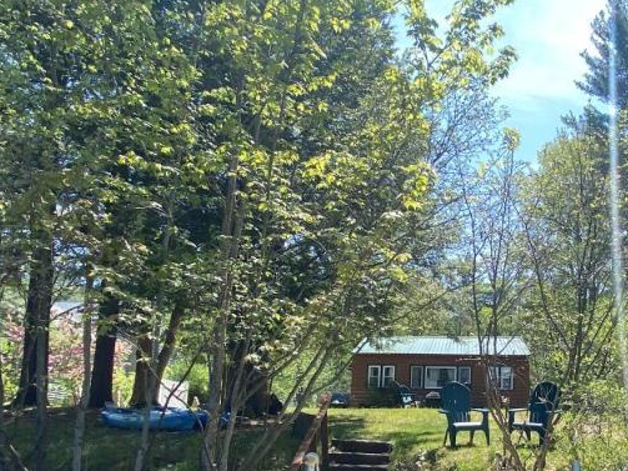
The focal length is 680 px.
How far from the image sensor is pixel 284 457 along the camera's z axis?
10951 millimetres

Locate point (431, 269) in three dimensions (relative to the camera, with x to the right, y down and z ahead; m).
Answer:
(1.98, 0.57, 11.15)

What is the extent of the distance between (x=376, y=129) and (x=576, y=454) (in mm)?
4700

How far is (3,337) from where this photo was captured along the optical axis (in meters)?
8.89

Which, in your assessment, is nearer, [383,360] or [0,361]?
[0,361]

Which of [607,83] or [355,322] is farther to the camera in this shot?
[607,83]

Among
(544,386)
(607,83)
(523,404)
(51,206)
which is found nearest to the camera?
(51,206)

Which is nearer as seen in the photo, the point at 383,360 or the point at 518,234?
the point at 518,234

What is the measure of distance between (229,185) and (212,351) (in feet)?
6.83

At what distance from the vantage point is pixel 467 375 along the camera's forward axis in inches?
959

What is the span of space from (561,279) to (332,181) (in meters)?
3.35

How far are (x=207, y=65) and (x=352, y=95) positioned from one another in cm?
209

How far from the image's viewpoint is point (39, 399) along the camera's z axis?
29.2ft

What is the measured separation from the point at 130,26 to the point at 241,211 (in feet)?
6.96

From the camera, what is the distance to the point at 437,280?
10.7m

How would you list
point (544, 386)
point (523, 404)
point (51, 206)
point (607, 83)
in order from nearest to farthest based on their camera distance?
point (51, 206)
point (544, 386)
point (523, 404)
point (607, 83)

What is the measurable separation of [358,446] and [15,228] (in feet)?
20.1

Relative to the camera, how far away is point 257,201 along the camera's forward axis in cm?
822

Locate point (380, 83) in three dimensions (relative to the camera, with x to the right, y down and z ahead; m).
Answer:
(0.98, -2.02, 9.58)

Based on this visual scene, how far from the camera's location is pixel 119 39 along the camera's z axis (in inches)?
313

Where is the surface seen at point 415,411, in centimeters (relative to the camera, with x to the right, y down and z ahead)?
(255, 442, 1646)

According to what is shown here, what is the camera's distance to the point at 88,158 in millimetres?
7435

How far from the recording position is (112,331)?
28.3ft
